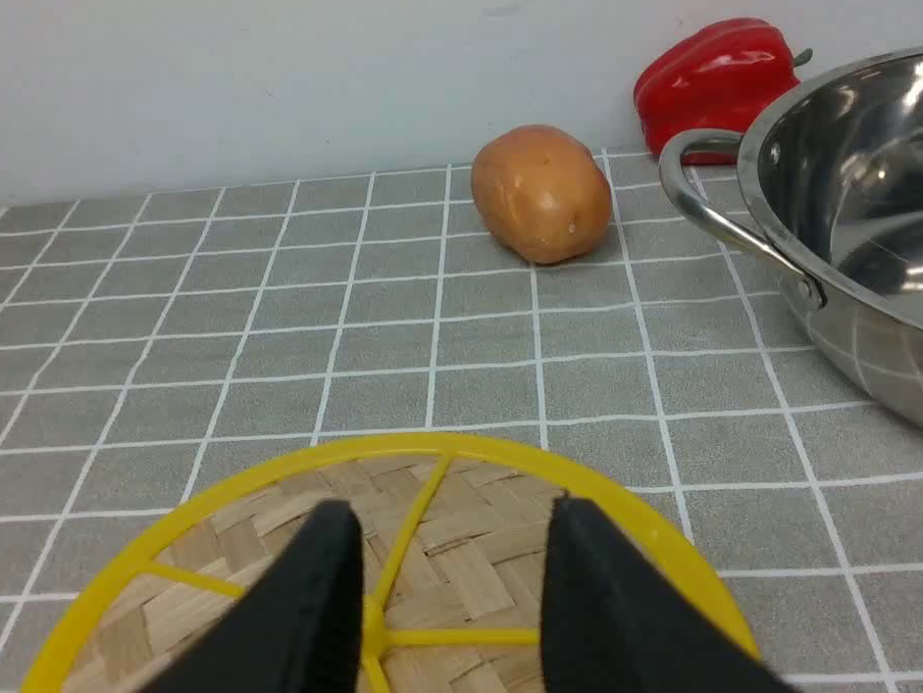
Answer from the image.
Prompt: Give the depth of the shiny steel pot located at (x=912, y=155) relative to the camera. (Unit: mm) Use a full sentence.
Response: Along the camera's viewing axis, the shiny steel pot located at (x=912, y=155) is 433 mm out.

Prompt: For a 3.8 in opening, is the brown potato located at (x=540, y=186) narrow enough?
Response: Yes

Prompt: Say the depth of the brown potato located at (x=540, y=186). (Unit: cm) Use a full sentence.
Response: In camera coordinates, the brown potato located at (x=540, y=186) has a depth of 43 cm.

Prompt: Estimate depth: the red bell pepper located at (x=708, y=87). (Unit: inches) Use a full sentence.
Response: The red bell pepper located at (x=708, y=87) lies at roughly 19 in from the camera.

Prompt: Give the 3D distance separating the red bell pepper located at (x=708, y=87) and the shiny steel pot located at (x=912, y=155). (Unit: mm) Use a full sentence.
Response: In the real scene, the red bell pepper located at (x=708, y=87) and the shiny steel pot located at (x=912, y=155) are separated by 105 mm, point to point.

